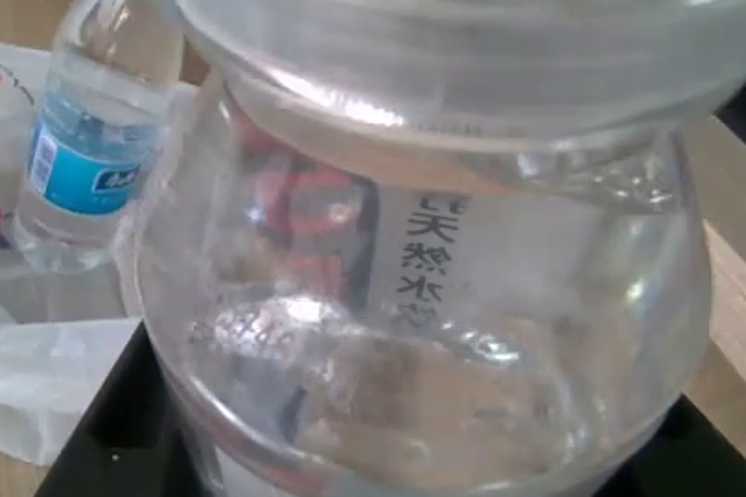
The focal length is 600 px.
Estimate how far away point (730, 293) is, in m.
0.214
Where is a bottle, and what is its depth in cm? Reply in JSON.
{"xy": [116, 43], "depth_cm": 27.7}
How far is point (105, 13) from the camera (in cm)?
27.4
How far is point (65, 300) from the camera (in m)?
0.358
